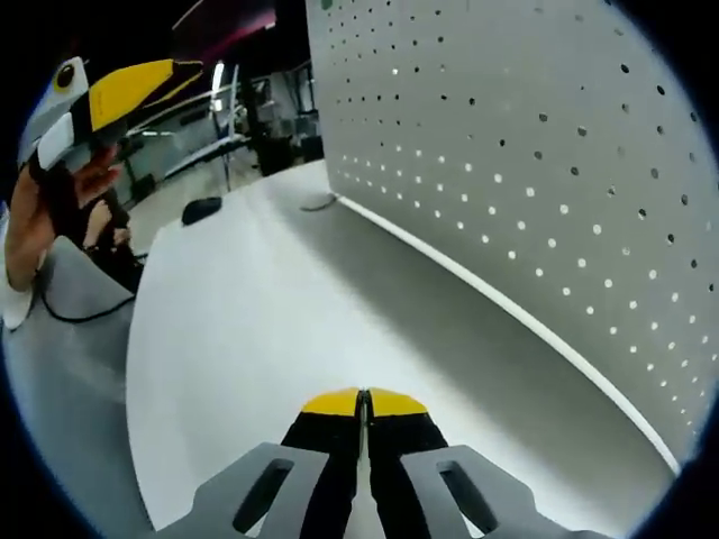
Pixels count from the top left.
The spot at 385,364 has a depth from the camera of 154mm.
The camera sees the spot at 388,172 at a depth of 230mm.
A string stretched from the spot at 388,172 to the spot at 561,235 would measure 176mm.
Comparing how far the spot at 221,236 and the spot at 561,235 are from the camera, the farther is the spot at 221,236.
